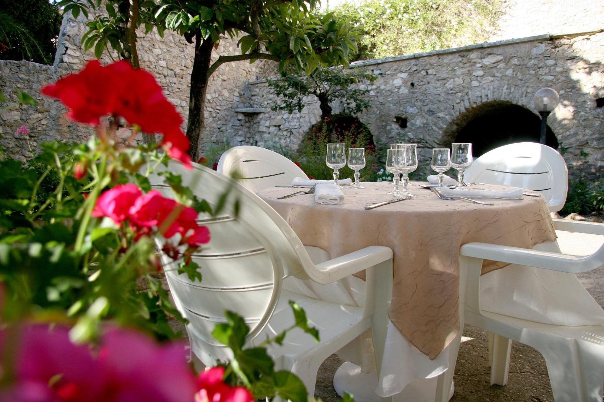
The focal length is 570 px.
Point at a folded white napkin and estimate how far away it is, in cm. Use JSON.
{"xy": [482, 193], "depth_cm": 157.6}
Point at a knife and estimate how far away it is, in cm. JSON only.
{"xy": [386, 203], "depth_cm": 148.6}
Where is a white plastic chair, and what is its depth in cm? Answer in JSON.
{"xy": [261, 278], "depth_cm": 112.7}
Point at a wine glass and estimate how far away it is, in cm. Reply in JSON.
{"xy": [406, 163], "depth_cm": 168.2}
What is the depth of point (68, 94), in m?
0.616
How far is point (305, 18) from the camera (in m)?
1.979
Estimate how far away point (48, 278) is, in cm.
56.9
